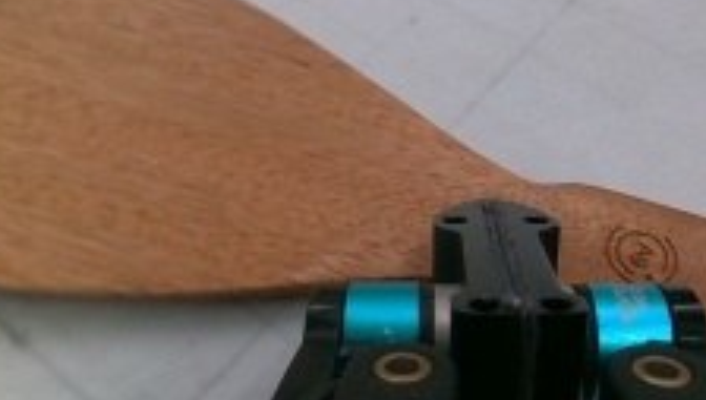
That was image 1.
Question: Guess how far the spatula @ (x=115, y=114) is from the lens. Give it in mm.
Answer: 109 millimeters

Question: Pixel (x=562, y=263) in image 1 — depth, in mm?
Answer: 97 millimeters

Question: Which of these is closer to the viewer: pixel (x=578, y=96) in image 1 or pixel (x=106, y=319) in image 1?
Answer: Pixel (x=106, y=319) in image 1

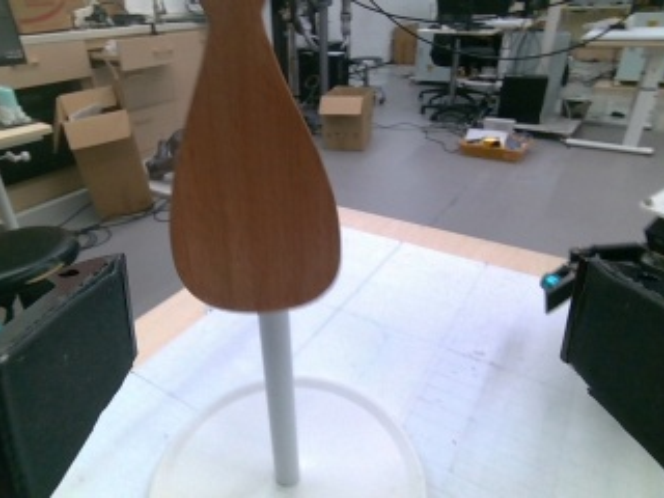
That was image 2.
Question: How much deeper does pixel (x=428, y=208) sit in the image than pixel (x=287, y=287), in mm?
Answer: 2065 millimeters

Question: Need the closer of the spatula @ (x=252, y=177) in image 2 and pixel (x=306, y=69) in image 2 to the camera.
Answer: The spatula @ (x=252, y=177) in image 2

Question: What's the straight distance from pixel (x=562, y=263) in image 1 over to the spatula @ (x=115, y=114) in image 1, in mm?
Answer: 71 millimeters

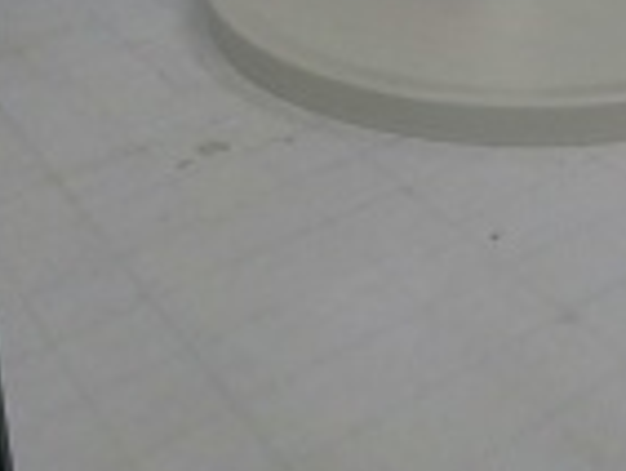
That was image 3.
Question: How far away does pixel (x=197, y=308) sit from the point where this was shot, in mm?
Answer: 215 millimeters

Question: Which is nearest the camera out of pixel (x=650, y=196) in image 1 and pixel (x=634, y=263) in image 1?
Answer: Pixel (x=634, y=263) in image 1

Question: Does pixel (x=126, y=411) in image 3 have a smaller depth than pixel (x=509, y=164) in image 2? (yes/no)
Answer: Yes

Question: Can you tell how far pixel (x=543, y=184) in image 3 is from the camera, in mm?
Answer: 243 millimeters

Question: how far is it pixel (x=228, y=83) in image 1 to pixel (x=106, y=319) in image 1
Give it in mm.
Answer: 41 millimeters

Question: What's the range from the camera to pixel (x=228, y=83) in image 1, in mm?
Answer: 113 millimeters

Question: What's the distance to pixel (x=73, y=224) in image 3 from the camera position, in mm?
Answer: 244 millimeters

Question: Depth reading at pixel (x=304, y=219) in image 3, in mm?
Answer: 238 millimeters

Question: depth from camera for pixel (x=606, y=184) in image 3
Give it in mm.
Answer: 241 millimeters

